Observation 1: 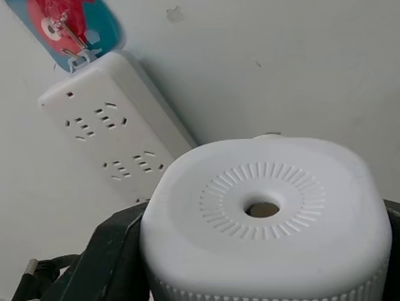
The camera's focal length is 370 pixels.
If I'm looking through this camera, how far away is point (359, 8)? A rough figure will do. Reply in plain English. The z-distance from the camera to point (359, 8) is 18 centimeters.
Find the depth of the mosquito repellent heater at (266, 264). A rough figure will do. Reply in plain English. The distance from the camera to the mosquito repellent heater at (266, 264) is 7 centimeters.
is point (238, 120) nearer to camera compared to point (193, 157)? no
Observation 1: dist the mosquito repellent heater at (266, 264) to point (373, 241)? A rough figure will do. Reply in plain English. The 3D distance between the mosquito repellent heater at (266, 264) and point (373, 241) comes to 2 centimeters.
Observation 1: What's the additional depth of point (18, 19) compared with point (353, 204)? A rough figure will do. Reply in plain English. With point (353, 204) set to zero depth, point (18, 19) sits at 20 centimeters.
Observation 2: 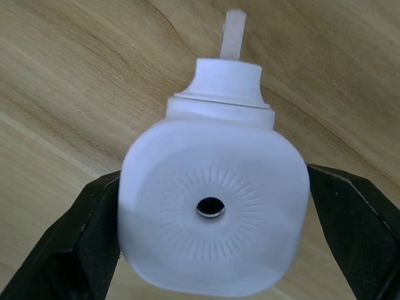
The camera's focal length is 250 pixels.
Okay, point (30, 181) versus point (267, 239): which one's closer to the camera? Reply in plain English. Between point (30, 181) and point (267, 239), the lens is nearest to point (267, 239).
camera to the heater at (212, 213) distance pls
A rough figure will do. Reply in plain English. From the lens, the heater at (212, 213) is about 8 centimeters away.
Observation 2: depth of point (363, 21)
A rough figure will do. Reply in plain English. The depth of point (363, 21) is 10 centimeters.
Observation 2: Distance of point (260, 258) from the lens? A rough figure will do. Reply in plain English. The photo places point (260, 258) at a depth of 8 centimeters.
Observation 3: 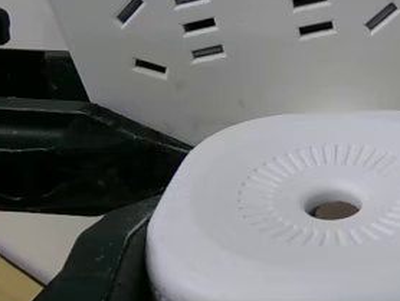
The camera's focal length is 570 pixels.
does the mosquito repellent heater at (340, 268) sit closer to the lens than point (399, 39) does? yes
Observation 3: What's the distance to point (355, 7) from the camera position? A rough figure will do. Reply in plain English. Point (355, 7) lies at roughly 10 centimeters from the camera.
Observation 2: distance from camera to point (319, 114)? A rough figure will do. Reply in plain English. The estimated depth of point (319, 114) from the camera is 11 centimeters.
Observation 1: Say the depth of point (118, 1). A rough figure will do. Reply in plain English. Measured from the camera, point (118, 1) is 23 centimeters away.
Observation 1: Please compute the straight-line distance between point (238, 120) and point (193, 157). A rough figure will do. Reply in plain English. The segment joining point (238, 120) and point (193, 157) has a length of 15 centimeters.
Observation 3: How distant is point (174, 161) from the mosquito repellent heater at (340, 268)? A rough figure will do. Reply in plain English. In the real scene, the mosquito repellent heater at (340, 268) and point (174, 161) are separated by 5 centimeters, point to point.
